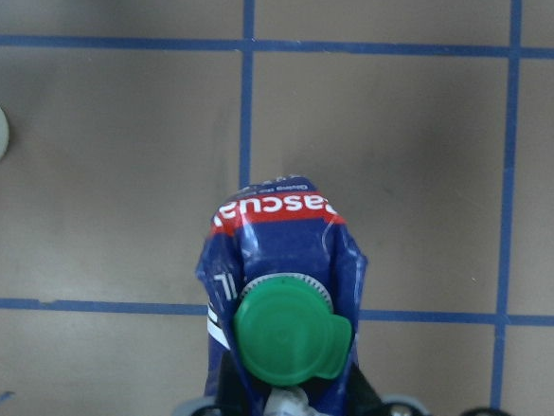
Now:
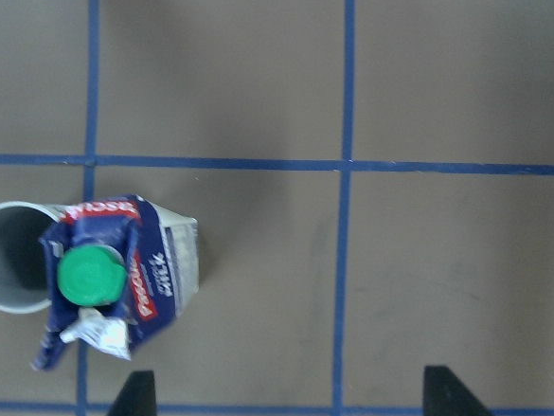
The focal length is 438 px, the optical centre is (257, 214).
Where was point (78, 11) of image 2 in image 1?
out of view
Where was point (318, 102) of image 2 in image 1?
out of view
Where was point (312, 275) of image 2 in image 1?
[212, 163]
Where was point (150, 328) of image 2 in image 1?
moved
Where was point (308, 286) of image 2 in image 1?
[208, 175]
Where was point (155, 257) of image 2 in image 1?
moved
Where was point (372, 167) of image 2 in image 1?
[276, 47]
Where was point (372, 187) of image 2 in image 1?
[276, 68]
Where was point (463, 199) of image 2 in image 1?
[374, 82]
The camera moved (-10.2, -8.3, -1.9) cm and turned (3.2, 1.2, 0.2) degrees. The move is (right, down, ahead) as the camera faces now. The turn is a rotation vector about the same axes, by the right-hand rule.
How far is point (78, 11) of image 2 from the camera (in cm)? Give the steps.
Same point in image 1: out of view, so can't triangulate
Estimated depth ~ 41.4 cm
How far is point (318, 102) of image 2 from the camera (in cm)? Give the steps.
Same point in image 1: out of view, so can't triangulate
Estimated depth ~ 41.8 cm
